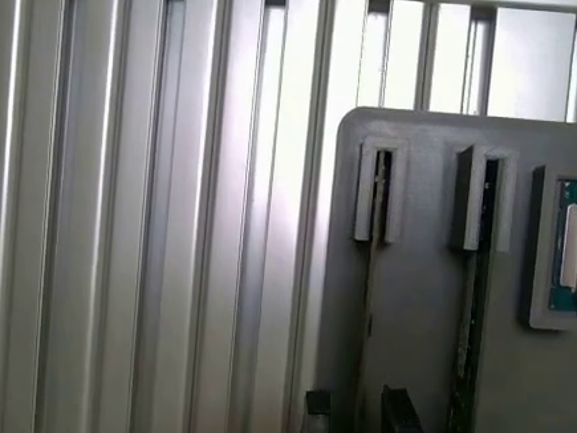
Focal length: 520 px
Input: Depth estimate for the spot at column 84, row 372, please.
Output: 0.212 m.
Input: How far is the spot at column 202, row 356 located from the spot at column 499, row 399?
Output: 0.116 m.
Input: What's the distance from my viewpoint to the spot at column 55, row 174?
Output: 0.217 m.
Input: What's the distance to the spot at column 114, row 168 from the camera position?
Output: 0.214 m.
Input: Distance of the spot at column 202, row 356 from the lens?
Output: 0.208 m.
Input: How far into the scene is the spot at column 259, row 105, counting from the camera?
Output: 0.210 m.
Input: Camera-to-spot at column 445, row 153 range?
Output: 0.192 m.
Input: What depth does the camera see the spot at column 499, row 399 at?
Output: 0.186 m.
